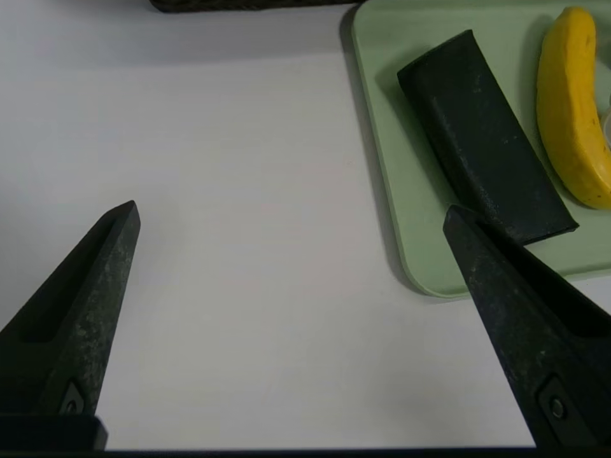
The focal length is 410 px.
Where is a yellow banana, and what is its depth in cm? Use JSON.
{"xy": [579, 153], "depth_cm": 32.7}
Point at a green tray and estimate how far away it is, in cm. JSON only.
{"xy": [401, 27], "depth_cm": 37.4}
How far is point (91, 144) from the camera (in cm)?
31.3
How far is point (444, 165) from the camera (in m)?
0.332
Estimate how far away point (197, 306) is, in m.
0.296
